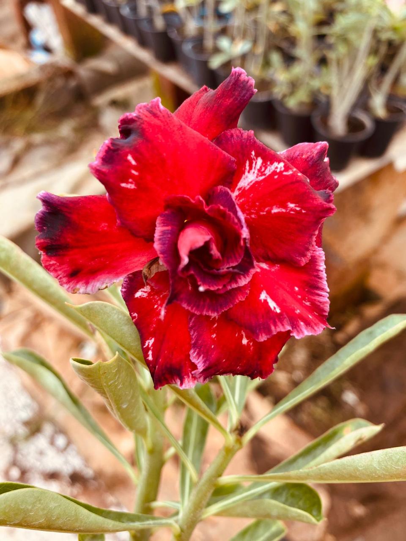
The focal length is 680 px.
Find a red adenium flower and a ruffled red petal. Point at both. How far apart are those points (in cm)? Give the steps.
Red adenium flower: at (200, 237), depth ≈ 15.5 cm
Ruffled red petal: at (156, 166), depth ≈ 15.8 cm
Offset across the image ≈ 1.9 cm
Depth offset = 15.8 − 15.5 = 0.3 cm
Distance = √(offset across the image² + depth offset²) = √(1.9² + 0.3²) = 1.9 cm
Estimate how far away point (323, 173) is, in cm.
17.4
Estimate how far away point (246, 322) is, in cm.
16.2
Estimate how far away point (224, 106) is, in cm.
16.9
